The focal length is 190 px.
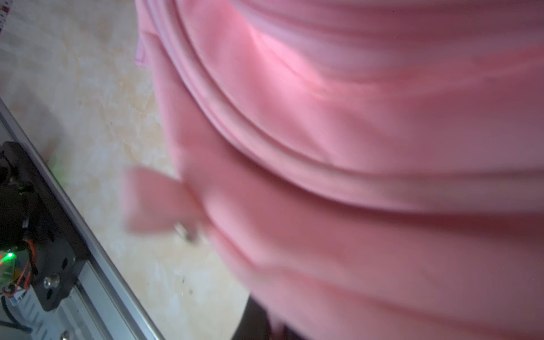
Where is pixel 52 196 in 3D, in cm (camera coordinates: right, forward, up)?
(-23.9, 20.8, -2.8)

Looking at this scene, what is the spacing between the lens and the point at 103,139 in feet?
0.629

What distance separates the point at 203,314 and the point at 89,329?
0.128m

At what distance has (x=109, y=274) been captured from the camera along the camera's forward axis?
0.567 feet

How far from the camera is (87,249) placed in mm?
185

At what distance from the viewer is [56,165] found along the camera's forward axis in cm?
21.6

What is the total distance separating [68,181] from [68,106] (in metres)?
0.081

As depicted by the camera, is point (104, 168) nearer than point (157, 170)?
No

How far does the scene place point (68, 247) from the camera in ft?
0.592

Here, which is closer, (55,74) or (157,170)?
(157,170)

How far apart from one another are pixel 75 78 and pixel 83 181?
0.378 ft

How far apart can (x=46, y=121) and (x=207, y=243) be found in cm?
26.5

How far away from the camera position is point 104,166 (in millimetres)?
188

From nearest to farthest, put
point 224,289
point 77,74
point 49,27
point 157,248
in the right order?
1. point 224,289
2. point 157,248
3. point 77,74
4. point 49,27

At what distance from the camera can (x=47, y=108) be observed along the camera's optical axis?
0.769ft

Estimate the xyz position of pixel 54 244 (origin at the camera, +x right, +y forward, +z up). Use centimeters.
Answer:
(-21.1, 18.5, -6.9)

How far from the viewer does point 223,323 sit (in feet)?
0.431

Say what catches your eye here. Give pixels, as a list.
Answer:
- pink fabric backpack (353, 132)
